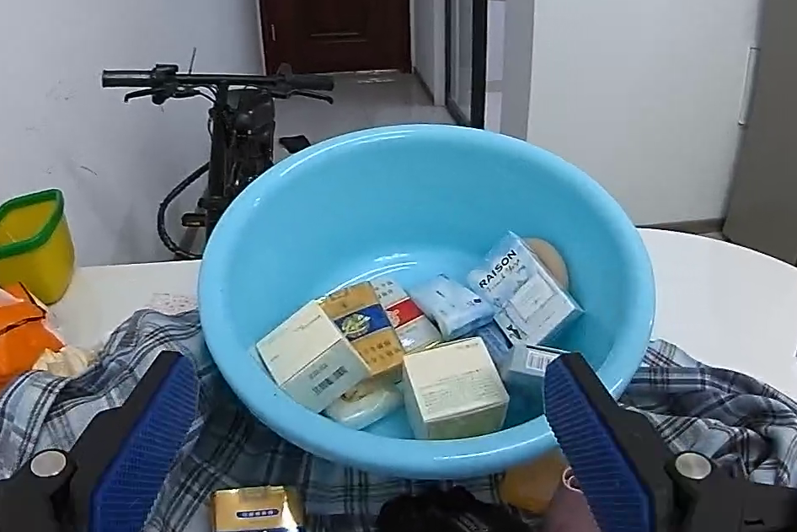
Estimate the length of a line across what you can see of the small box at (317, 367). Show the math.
Actual size ≈ 6.2 cm
Opposite edges: (282, 322), (339, 396)
Apparent size = √((339 - 282)² + (396 - 322)²) = 93 px
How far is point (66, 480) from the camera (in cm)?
6.4
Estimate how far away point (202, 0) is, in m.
2.29
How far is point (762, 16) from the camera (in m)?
1.42
